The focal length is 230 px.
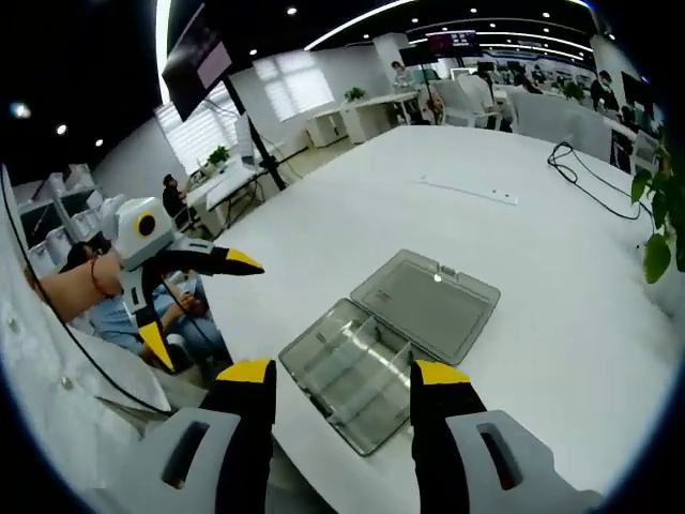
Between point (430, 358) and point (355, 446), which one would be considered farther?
point (430, 358)

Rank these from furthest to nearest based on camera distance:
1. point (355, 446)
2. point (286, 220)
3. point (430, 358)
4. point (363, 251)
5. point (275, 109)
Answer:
point (275, 109) > point (286, 220) > point (363, 251) > point (430, 358) > point (355, 446)

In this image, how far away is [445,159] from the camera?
1.962 ft

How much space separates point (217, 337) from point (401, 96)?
3802 mm

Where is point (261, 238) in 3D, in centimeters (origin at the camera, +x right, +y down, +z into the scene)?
(-22.3, -6.6, 59.2)

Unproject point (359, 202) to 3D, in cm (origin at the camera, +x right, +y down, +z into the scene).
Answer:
(4.0, -14.8, 55.0)

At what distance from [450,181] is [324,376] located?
50.7 centimetres

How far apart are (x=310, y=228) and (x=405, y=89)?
4248 millimetres

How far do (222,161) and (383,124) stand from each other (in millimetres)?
2839

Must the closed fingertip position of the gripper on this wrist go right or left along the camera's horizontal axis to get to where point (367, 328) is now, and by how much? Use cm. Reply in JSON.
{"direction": "right", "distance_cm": 2.4}

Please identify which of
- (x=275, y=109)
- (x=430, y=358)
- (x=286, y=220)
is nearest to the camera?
(x=430, y=358)

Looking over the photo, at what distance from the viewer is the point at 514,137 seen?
24.27 inches

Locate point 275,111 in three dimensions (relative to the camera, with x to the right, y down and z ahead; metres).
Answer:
(-1.475, -3.293, 4.012)

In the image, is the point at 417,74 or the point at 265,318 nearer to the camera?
the point at 265,318

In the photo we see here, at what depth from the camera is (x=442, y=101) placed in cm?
156.2

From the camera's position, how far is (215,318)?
412 mm

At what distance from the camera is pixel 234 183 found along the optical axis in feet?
2.61

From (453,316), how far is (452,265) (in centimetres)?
10.9

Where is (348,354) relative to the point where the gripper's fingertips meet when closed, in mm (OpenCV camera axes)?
(2, 51, 134)

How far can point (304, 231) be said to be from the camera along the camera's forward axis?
21.07 inches

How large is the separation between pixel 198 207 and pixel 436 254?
2.53 metres

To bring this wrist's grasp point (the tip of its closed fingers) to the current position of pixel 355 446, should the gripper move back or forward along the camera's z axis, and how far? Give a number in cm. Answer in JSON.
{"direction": "forward", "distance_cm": 2.7}

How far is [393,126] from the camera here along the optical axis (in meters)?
3.69

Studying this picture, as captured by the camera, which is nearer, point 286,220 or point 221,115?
point 286,220

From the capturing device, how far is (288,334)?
328 mm

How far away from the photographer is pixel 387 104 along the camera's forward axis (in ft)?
11.21

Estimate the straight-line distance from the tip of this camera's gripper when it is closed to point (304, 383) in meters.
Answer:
0.12
